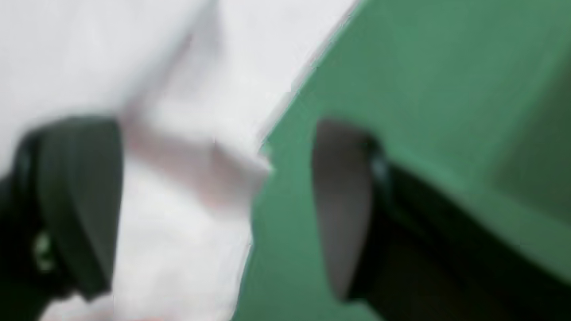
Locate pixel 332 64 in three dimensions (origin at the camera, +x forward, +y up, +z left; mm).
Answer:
(260, 55, -25)

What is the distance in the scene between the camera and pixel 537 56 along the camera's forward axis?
341 millimetres

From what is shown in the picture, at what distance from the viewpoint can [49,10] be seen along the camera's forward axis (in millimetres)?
183

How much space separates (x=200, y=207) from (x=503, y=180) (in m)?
0.216

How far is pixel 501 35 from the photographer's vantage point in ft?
1.066

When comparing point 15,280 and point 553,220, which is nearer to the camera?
point 15,280

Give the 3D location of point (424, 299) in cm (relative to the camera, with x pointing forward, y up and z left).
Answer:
(7.7, -2.3, -2.3)

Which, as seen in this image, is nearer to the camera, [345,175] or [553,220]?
[345,175]

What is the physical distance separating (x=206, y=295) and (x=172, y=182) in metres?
0.061

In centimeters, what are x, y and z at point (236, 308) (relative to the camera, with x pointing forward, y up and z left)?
(22.8, -7.9, 2.6)

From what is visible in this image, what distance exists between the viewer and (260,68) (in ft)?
0.781

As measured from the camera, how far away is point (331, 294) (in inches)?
10.09

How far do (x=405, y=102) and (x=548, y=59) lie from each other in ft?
0.438

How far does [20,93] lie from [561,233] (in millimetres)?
366

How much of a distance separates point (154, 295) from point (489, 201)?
0.754 feet

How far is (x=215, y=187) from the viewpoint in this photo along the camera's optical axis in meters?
0.223

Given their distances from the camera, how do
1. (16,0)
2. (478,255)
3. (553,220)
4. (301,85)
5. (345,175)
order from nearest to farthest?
(478,255), (345,175), (16,0), (301,85), (553,220)

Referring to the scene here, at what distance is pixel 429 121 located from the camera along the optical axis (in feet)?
0.960

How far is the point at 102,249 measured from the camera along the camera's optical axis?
0.088 meters

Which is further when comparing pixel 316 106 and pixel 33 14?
pixel 316 106

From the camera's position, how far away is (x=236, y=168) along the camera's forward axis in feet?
0.743

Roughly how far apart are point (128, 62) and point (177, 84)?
0.027 meters

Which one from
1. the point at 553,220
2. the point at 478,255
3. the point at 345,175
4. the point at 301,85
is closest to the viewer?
the point at 478,255
